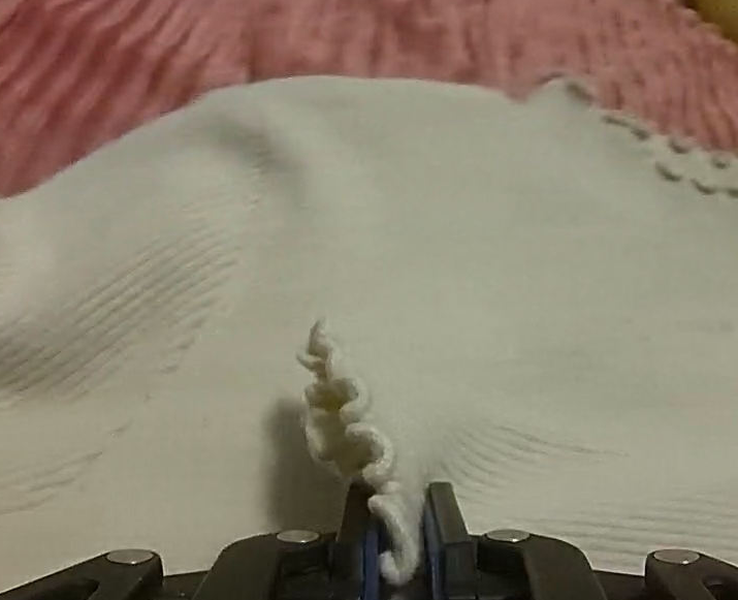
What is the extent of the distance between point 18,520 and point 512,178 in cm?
18.1

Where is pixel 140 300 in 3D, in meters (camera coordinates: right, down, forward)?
(-0.057, 0.000, 0.187)

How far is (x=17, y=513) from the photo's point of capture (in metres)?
0.152

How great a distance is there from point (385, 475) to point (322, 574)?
0.029 meters

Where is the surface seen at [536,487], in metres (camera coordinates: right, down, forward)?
(0.040, 0.045, 0.179)

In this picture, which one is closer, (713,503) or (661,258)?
(713,503)

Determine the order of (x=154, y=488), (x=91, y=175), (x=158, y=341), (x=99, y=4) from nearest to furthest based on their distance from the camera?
(x=154, y=488) → (x=158, y=341) → (x=91, y=175) → (x=99, y=4)

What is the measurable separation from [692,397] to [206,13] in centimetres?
23.1

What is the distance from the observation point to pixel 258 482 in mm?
168

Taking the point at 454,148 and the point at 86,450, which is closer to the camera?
the point at 86,450

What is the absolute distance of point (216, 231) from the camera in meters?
0.205

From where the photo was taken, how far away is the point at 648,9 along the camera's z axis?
15.46 inches

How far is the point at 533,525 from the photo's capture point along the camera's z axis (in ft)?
0.559

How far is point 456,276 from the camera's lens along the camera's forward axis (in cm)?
22.0

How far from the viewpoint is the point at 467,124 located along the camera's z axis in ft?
0.848

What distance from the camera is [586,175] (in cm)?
26.5

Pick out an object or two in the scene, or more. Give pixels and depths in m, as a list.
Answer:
- cream ribbed knit sweater (495, 294): 0.219 m

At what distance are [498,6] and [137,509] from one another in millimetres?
280
